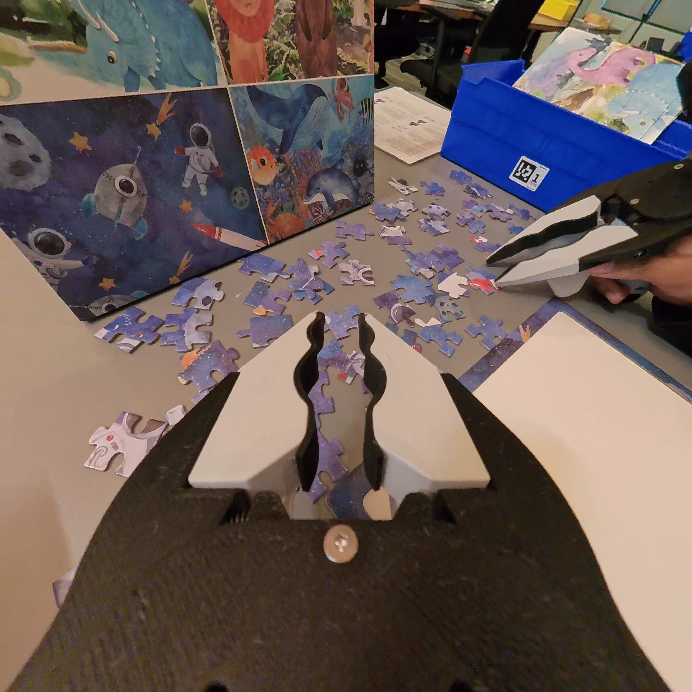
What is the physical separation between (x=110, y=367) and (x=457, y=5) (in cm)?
281.9

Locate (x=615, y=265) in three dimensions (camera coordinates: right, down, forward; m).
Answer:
(0.235, -0.070, 0.253)

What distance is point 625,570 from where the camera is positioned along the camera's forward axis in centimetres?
16.5

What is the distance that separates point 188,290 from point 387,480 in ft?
0.709

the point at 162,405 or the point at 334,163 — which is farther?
the point at 334,163

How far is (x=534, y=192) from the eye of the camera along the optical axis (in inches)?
15.74

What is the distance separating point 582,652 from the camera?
3.9 cm

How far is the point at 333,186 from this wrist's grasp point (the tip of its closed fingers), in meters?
0.202

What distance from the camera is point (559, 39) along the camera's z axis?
46.5 cm

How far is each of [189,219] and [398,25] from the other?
8.526 ft

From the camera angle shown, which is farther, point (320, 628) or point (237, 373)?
point (237, 373)

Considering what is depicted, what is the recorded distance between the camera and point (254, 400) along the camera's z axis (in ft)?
0.277

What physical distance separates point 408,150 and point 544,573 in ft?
1.710

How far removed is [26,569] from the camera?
4.97 inches

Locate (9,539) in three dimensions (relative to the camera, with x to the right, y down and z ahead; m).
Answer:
(-0.151, 0.087, 0.131)

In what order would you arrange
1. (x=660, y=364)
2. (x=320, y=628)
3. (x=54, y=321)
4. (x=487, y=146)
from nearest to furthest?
(x=320, y=628) → (x=54, y=321) → (x=660, y=364) → (x=487, y=146)

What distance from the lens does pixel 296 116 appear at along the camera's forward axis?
0.238 m

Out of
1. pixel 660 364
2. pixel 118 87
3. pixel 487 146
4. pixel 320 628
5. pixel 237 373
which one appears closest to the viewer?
pixel 320 628

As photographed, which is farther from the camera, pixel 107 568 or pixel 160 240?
pixel 160 240

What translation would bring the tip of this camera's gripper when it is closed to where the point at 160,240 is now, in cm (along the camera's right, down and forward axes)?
(-13.0, -6.0, 5.2)

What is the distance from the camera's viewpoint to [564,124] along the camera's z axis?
13.37 inches

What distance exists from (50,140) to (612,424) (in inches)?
15.72

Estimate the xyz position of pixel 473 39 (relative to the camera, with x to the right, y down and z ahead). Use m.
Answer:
(0.844, -2.039, 1.929)

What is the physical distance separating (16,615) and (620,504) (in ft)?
1.044

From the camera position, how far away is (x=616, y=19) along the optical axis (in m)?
3.836

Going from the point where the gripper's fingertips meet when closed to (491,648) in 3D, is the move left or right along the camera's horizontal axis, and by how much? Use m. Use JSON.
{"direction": "right", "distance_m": 0.020}

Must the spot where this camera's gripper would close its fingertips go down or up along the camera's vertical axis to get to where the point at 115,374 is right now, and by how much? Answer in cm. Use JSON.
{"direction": "down", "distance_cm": 3.2}
